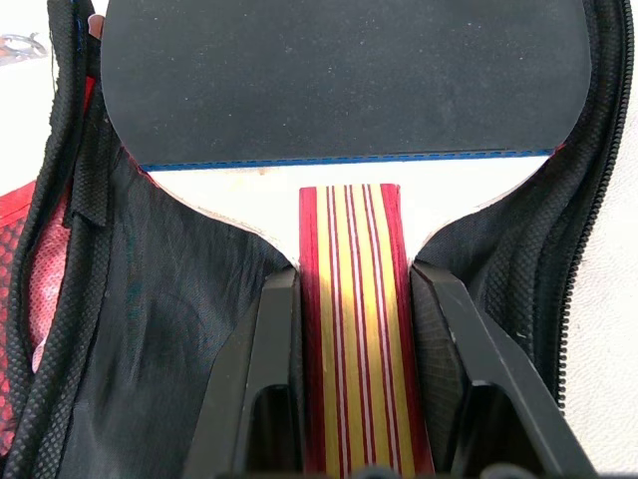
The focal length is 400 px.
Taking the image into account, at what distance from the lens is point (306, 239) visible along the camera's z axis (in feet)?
0.302

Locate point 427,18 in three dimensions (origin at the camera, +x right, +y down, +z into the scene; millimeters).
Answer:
(34, -66, 116)

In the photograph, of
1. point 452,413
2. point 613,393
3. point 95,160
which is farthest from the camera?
point 95,160

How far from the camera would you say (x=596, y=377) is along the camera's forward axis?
10.6cm

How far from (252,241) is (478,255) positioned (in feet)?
0.217

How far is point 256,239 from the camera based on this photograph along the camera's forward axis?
0.114 metres

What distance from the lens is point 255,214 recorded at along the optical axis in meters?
0.100

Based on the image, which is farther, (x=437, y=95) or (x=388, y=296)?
(x=437, y=95)

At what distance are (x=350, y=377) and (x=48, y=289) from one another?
3.93 inches

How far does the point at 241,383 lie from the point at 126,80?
0.325 ft

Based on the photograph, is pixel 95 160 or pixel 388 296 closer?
pixel 388 296

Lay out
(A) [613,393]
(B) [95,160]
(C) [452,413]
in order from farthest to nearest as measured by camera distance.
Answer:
(B) [95,160] > (A) [613,393] > (C) [452,413]

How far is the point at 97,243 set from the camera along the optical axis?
0.127m

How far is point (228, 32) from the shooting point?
118mm

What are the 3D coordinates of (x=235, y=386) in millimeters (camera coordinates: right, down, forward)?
(-12, 23, 60)

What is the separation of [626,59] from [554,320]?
85mm

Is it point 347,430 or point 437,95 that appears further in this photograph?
point 437,95

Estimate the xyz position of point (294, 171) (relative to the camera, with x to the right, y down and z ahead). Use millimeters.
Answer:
(-5, -18, 104)

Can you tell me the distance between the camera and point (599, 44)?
0.397 feet

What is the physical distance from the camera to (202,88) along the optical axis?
0.374ft

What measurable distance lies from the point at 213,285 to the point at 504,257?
3.39 inches

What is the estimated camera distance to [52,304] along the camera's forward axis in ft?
0.387

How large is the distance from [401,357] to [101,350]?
0.089 meters
